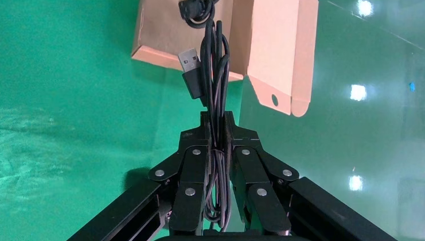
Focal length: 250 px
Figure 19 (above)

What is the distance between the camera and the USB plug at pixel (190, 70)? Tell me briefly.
Around 14.8 cm.
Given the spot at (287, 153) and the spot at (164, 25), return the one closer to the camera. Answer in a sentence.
It's the spot at (164, 25).
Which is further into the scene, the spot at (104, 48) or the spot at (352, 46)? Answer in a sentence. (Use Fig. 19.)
My answer is the spot at (352, 46).
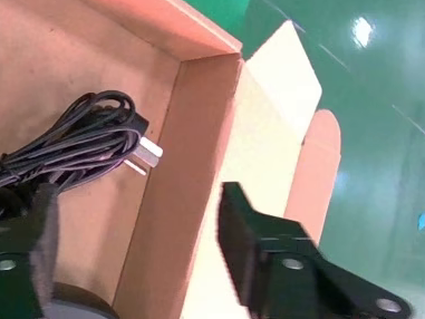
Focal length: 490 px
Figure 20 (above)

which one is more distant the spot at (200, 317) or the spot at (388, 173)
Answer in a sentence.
The spot at (388, 173), it's more distant.
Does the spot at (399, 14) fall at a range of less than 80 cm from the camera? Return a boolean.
true
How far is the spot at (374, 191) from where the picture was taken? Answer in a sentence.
I'd say 59.9 cm.
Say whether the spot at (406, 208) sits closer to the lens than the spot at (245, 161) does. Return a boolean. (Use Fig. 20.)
false
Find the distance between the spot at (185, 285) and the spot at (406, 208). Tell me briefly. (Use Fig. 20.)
roughly 45.6 cm
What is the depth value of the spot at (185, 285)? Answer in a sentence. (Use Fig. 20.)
The depth is 29.4 cm.
